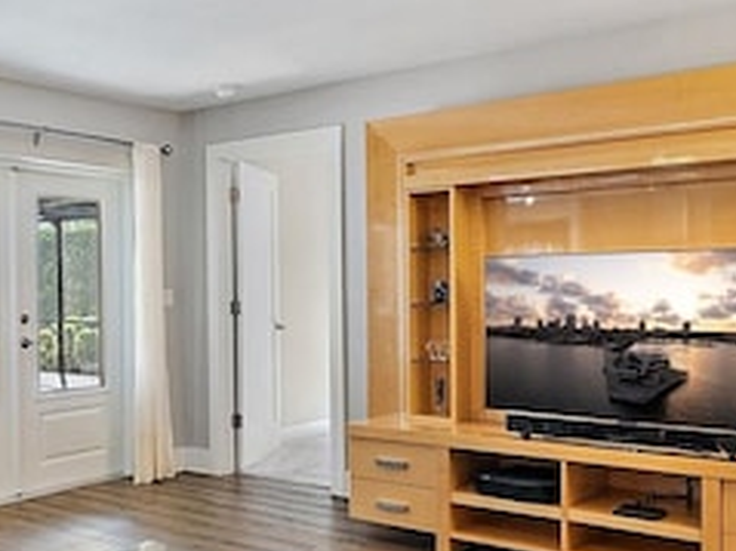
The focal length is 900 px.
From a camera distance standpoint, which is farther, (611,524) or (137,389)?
(137,389)

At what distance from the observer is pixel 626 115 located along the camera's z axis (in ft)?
14.4

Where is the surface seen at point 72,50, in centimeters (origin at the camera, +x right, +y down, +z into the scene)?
(-149, -114, 434)

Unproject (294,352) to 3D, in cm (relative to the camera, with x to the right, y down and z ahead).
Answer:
(-65, 63, 735)

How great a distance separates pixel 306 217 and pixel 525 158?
3070mm

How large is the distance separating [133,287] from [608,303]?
2.88m

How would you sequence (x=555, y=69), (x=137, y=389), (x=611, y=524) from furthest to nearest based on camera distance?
(x=137, y=389), (x=555, y=69), (x=611, y=524)

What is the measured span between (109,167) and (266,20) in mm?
1948

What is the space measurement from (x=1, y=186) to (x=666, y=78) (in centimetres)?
346

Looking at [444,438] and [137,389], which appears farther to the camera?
[137,389]

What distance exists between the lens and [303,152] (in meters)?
5.57

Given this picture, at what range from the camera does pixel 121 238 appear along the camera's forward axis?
18.7 ft

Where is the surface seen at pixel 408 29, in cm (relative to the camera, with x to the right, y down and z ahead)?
(15, -115, 439)

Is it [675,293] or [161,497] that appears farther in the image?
[161,497]

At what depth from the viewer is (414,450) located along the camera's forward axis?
4.33 meters

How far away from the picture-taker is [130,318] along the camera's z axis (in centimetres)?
568

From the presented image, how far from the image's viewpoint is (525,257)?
14.8ft

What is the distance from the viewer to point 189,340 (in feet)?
19.8

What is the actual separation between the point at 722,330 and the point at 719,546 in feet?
2.87

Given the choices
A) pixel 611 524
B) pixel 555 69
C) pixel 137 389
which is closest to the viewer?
pixel 611 524

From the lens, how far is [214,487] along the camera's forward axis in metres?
5.49

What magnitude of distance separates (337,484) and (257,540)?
1111mm

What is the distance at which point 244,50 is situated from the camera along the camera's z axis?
4555 millimetres
